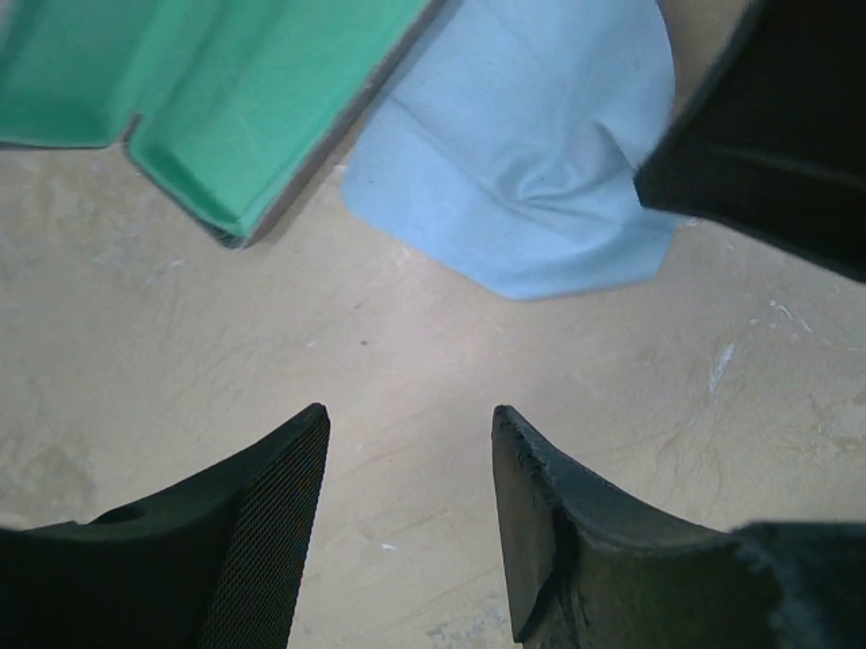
<question>Tell me the along-axis distance from the gripper's tips to the light-blue cloth near (509, 134). No need to be exact.</question>
<answer>Estimated 12cm.</answer>
<question>Would the gripper have to move left or right to meet the light-blue cloth near (509, 134)?</question>
<answer>The answer is right.</answer>
